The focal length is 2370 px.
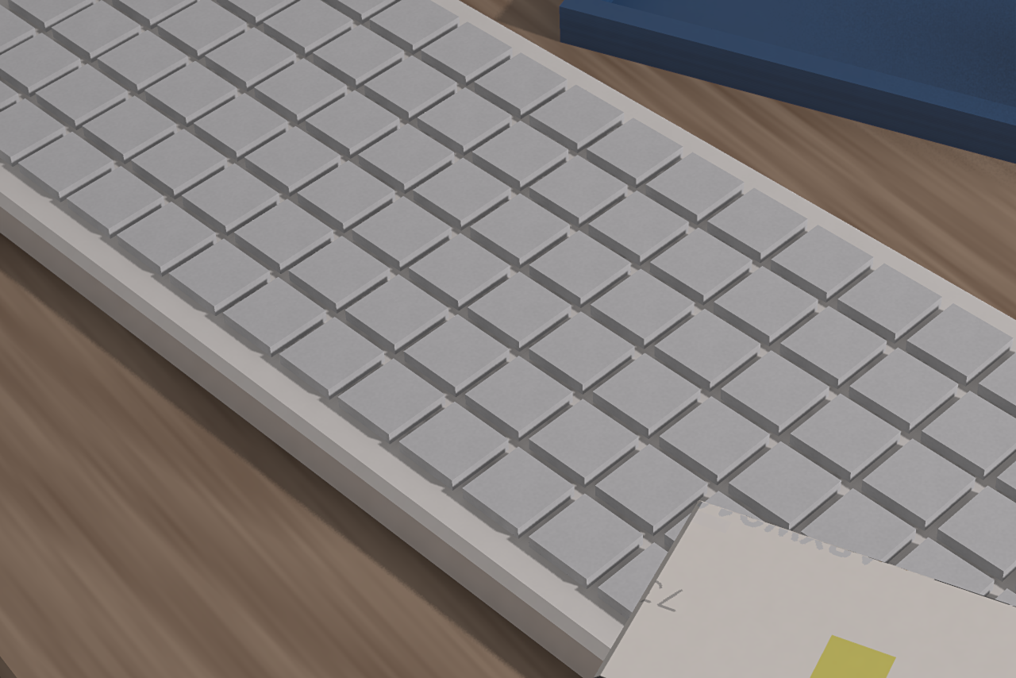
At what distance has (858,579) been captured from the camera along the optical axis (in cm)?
26.3

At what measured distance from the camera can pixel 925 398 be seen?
494 mm

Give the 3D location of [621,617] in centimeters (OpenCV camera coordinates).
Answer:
(2.2, 5.4, 45.8)

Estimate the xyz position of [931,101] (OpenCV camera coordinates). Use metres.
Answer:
(0.102, -0.057, 0.574)

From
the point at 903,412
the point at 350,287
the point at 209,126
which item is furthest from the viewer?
the point at 209,126

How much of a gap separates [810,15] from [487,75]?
93 millimetres

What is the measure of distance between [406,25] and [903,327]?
0.522ft

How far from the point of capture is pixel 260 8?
60.3cm

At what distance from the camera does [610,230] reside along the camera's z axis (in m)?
0.54

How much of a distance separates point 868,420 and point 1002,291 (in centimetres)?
7.0

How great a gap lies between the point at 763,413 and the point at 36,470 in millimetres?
156

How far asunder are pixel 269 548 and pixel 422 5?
0.17 metres

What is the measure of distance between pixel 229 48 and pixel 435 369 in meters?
0.13

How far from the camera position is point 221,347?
517 millimetres

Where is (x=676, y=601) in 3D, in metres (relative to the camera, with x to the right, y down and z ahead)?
(0.019, 0.029, 0.261)

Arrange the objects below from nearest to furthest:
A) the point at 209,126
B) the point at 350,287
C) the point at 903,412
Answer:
the point at 903,412, the point at 350,287, the point at 209,126

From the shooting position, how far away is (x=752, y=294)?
51.8 cm

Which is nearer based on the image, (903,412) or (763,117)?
(903,412)

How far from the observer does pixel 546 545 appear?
18.43 inches

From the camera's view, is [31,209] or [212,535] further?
[31,209]

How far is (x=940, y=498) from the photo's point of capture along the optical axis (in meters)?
0.47

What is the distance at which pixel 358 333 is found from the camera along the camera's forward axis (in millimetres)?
514
